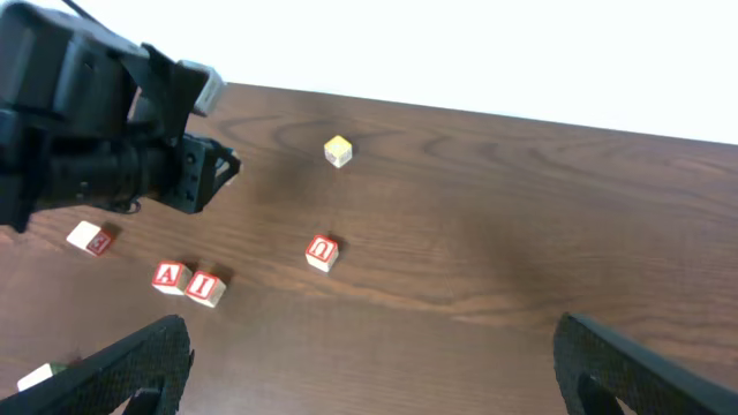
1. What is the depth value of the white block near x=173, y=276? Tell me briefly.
448 millimeters.
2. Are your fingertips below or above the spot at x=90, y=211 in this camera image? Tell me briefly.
In the camera image, the fingertips are below the spot at x=90, y=211.
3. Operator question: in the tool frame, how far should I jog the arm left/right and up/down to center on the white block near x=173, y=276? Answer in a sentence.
You'd move 233 millimeters to the left and 192 millimeters down.
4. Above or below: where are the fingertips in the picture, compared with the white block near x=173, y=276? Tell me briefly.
The fingertips appear below the white block near x=173, y=276 in the picture.
